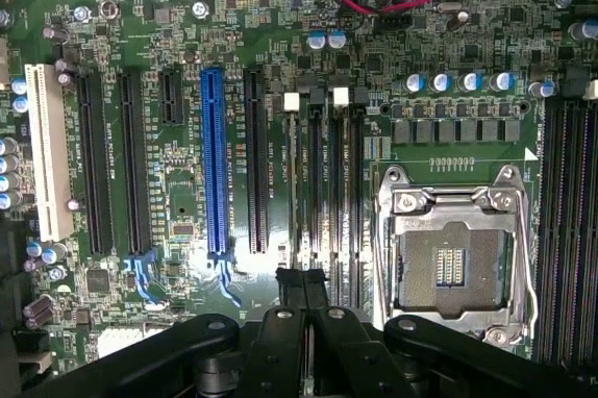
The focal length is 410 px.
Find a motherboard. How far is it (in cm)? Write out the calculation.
Position in the image: (256, 127)
Opposite edges: (13, 171), (543, 151)
Span in the image = sqrt((543 - 13)^2 + (171 - 151)^2) = 530 px
Real span: about 26.8 cm
Distance = focal length * real span / span in the image = 410 * 26.8 / 530 = 20.7 cm
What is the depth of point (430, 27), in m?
0.195
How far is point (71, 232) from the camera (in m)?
0.209
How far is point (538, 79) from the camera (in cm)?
19.3
